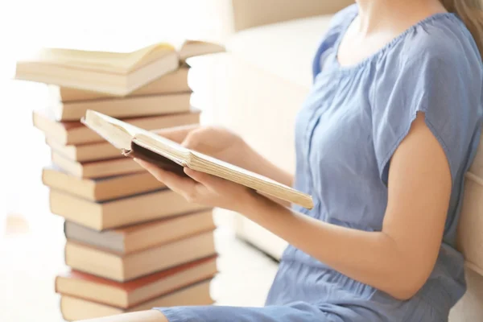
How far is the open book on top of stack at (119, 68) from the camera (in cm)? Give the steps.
Edges: (18, 61), (224, 51)
Physical span ≈ 29.4 cm
Span in the image = √((224 - 18)² + (61 - 51)²) = 206 px
Focal length ≈ 1400 px
Distance from the camera = focal length · physical span / span in the image = 1400 · 29.4 / 206 = 199.8 cm
